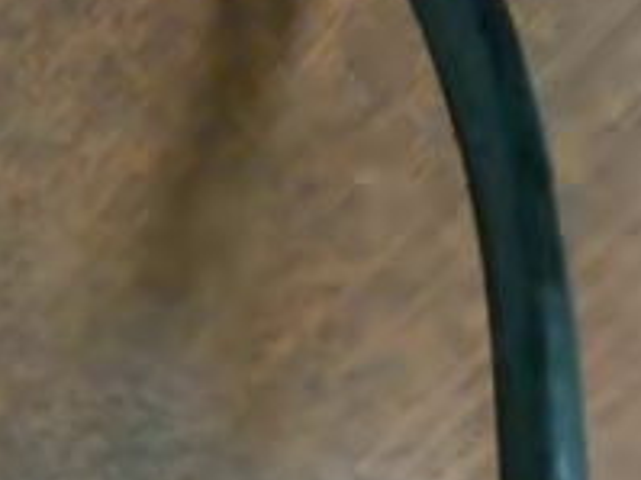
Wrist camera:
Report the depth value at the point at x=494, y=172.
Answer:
Roughly 7.0 centimeters from the viewpoint.
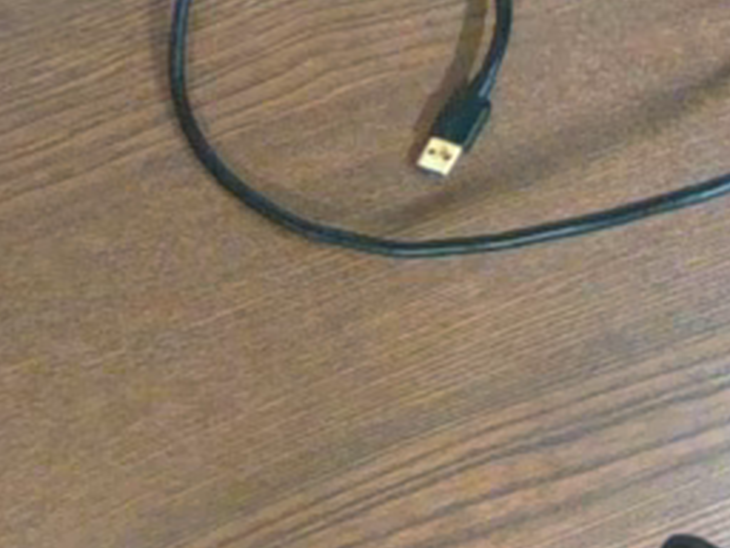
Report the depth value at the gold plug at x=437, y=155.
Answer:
Roughly 34.2 centimeters from the viewpoint.
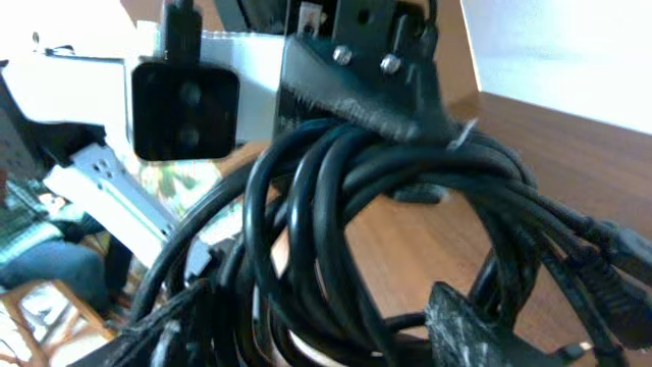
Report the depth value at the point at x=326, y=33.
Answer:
Roughly 15.7 centimeters from the viewpoint.
